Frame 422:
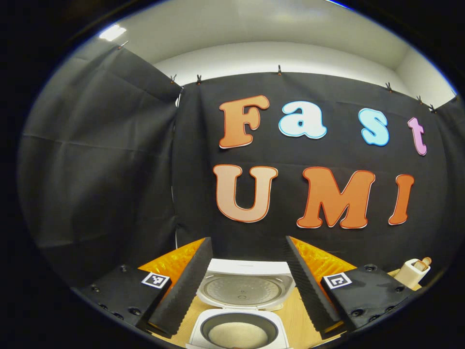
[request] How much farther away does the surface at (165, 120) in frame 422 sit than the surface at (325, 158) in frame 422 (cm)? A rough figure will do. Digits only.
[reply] 25
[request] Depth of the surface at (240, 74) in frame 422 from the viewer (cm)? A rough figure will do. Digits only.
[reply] 85
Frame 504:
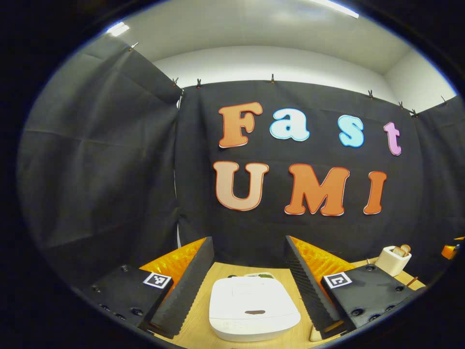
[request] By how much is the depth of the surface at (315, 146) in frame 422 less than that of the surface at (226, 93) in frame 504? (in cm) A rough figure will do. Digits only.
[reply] 34
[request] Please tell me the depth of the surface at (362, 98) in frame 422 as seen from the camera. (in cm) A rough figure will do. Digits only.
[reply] 55
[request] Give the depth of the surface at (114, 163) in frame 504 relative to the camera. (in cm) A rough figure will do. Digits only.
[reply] 55
